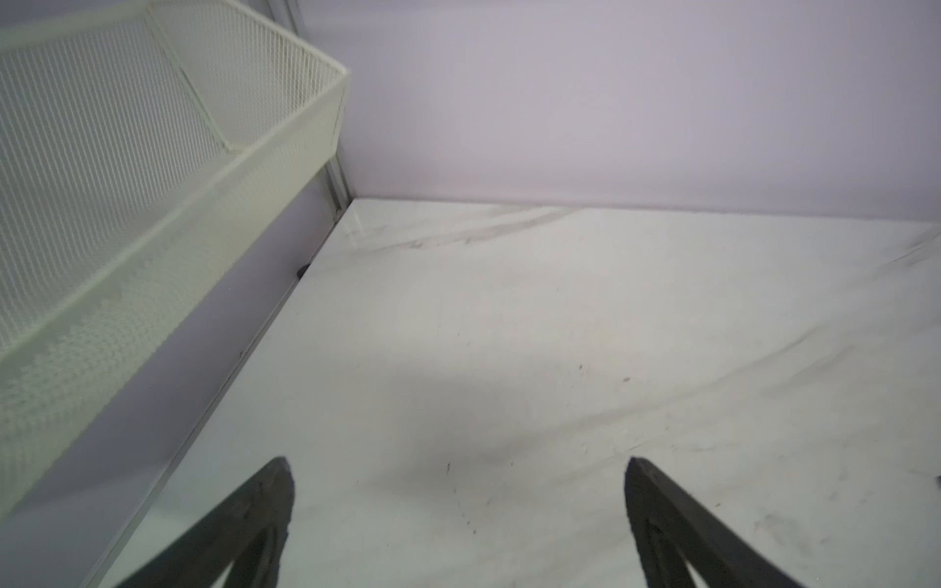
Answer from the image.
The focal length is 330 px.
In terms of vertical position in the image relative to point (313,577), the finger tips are further up.
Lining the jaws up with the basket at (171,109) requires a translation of 19 centimetres left and 9 centimetres up.
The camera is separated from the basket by 22 centimetres.
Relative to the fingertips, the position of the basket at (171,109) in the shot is higher.
